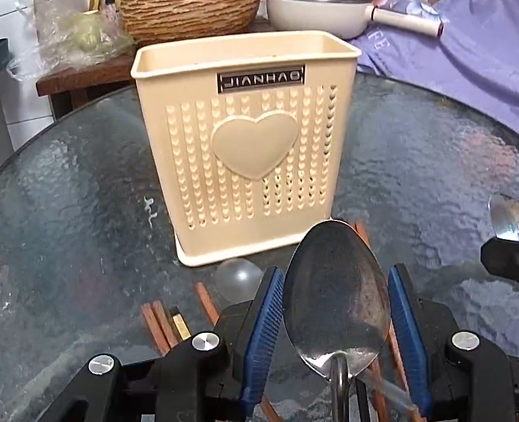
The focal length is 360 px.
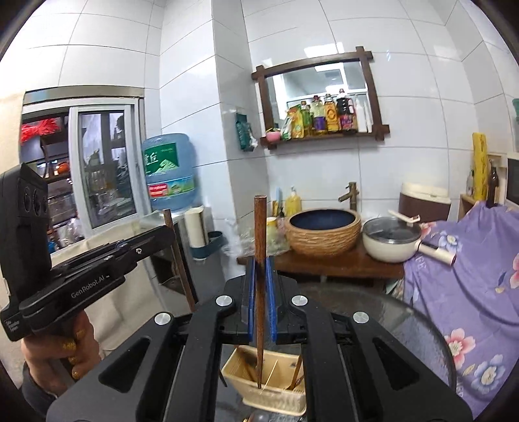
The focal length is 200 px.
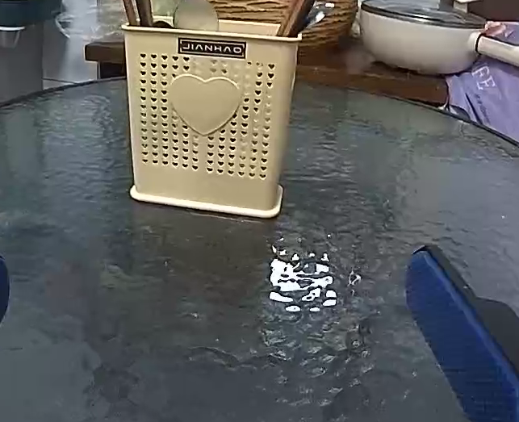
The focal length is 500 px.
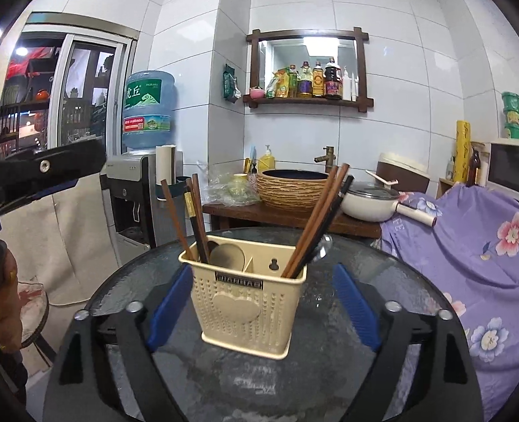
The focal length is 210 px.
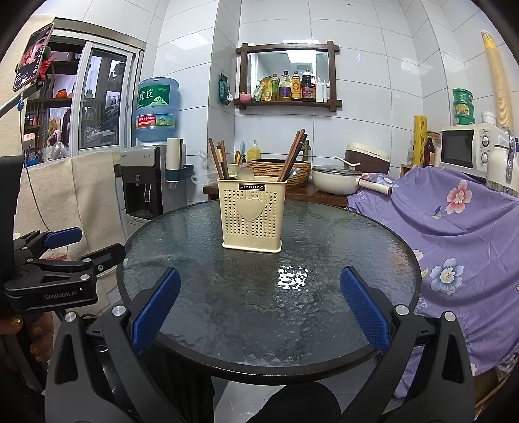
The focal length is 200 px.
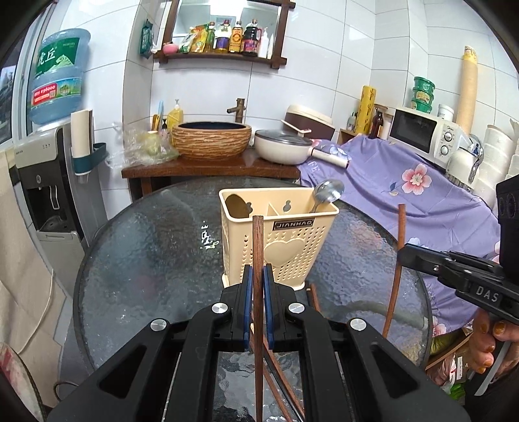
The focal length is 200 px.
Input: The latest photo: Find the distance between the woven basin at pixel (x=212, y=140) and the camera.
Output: The woven basin at pixel (x=212, y=140) sits 29.3 in from the camera.
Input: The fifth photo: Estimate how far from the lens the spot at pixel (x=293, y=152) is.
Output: Looking through the camera, the spot at pixel (x=293, y=152) is about 15.7 in away.
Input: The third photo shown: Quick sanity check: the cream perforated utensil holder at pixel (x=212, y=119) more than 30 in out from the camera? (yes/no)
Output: No.
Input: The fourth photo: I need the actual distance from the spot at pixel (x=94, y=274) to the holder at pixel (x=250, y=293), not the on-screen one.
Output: The spot at pixel (x=94, y=274) and the holder at pixel (x=250, y=293) are 44.0 in apart.
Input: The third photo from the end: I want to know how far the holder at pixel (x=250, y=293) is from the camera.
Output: The holder at pixel (x=250, y=293) has a depth from the camera of 8.2 in.
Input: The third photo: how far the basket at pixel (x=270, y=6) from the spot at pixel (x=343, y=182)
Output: The spot at pixel (x=343, y=182) lies at a distance from the basket at pixel (x=270, y=6) of about 22.8 in.
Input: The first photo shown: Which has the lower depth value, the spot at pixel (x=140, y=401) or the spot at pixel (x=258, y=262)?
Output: Comparing the spot at pixel (x=140, y=401) and the spot at pixel (x=258, y=262), the smaller distance from the camera belongs to the spot at pixel (x=140, y=401).
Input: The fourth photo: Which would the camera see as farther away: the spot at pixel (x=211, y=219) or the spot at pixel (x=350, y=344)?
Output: Depth comparison of the spot at pixel (x=211, y=219) and the spot at pixel (x=350, y=344): the farther is the spot at pixel (x=211, y=219).
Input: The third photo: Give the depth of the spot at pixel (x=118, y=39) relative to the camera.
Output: The z-distance from the camera to the spot at pixel (x=118, y=39) is 41.4 in.
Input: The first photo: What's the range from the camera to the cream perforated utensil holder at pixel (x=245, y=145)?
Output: By my estimate, the cream perforated utensil holder at pixel (x=245, y=145) is 8.9 in from the camera.
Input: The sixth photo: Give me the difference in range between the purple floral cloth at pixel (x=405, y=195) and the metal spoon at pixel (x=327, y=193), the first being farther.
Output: The depth gap between the metal spoon at pixel (x=327, y=193) and the farther purple floral cloth at pixel (x=405, y=195) is 18.3 in.
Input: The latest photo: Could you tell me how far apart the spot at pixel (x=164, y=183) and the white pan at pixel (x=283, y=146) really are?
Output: The spot at pixel (x=164, y=183) and the white pan at pixel (x=283, y=146) are 22.2 in apart.
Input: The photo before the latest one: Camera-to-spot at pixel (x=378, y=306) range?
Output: Measured from the camera, the spot at pixel (x=378, y=306) is 2.9 in away.
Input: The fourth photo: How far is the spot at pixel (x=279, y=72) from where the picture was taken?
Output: The image puts the spot at pixel (x=279, y=72) at a depth of 39.5 in.
